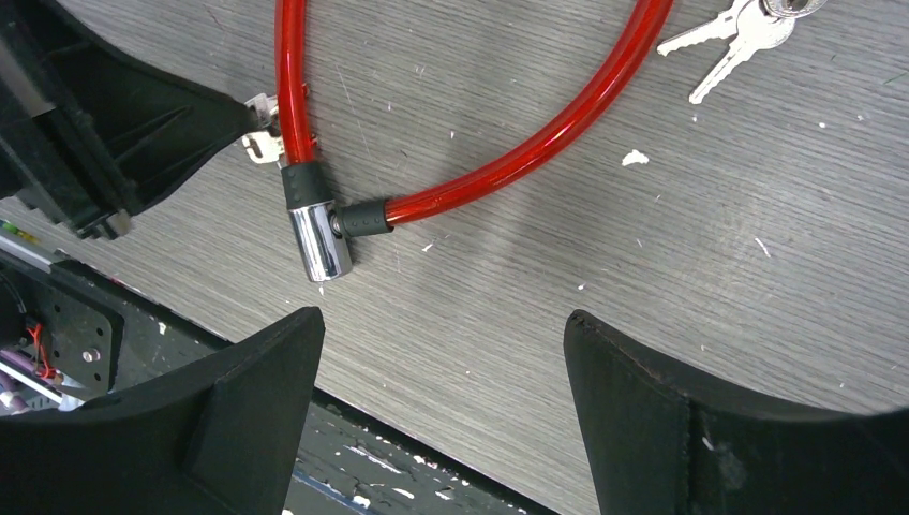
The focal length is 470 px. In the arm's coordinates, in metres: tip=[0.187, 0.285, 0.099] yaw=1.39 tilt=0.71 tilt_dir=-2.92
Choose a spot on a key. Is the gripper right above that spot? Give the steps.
Key: at (765, 29)
Going straight down, the gripper lands at: (498, 260)
Error right in the image ≈ 0.101 m
Error up in the image ≈ 0.098 m
Image right, in the arm's axes = (cos(yaw), sin(yaw)) = (cos(1.39), sin(1.39)) = (0.180, 0.984)
Image up, in the arm's axes = (-sin(yaw), cos(yaw)) = (-0.984, 0.180)
Move = error right · image right + error up · image up = 0.101 · (0.180, 0.984) + 0.098 · (-0.984, 0.180) = (-0.078, 0.117) m
Target = tip + move = (0.187, 0.285) + (-0.078, 0.117) = (0.109, 0.402) m
Distance to move = √((-0.078)² + 0.117²) = 0.141 m
Lined up (within 0.02 m)? 0.141 ≥ 0.02, so no
